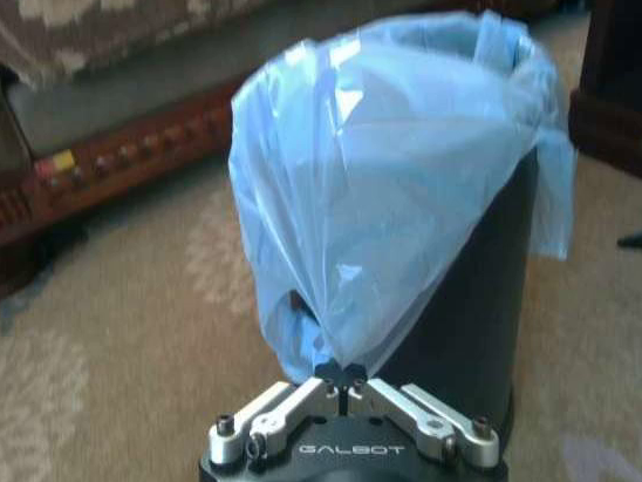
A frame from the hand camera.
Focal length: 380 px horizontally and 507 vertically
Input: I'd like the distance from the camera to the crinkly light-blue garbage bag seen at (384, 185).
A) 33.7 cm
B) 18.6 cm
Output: B
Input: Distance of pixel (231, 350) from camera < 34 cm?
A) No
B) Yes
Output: A
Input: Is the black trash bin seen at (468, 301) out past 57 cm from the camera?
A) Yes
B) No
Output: B
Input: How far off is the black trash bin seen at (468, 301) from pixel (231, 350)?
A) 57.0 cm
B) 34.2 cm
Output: B
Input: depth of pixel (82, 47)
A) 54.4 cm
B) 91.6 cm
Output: A
